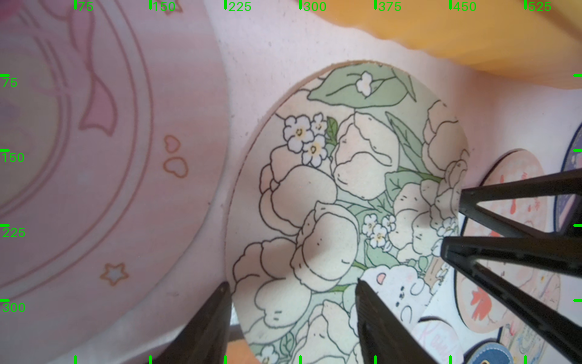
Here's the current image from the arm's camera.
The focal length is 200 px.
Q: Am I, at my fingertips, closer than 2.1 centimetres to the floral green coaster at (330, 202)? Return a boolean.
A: False
